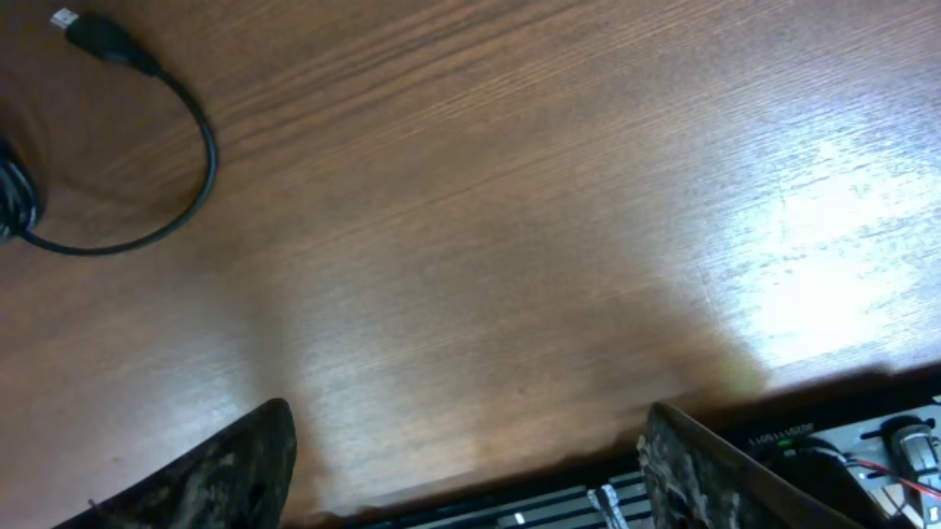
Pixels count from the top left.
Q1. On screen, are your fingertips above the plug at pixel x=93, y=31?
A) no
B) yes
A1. A)

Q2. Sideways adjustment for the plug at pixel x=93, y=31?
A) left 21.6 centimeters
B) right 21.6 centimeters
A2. A)

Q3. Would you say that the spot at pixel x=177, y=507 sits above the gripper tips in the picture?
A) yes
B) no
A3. B)

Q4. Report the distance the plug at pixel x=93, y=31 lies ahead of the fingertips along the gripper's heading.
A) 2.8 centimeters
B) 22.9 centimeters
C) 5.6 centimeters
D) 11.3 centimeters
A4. B)

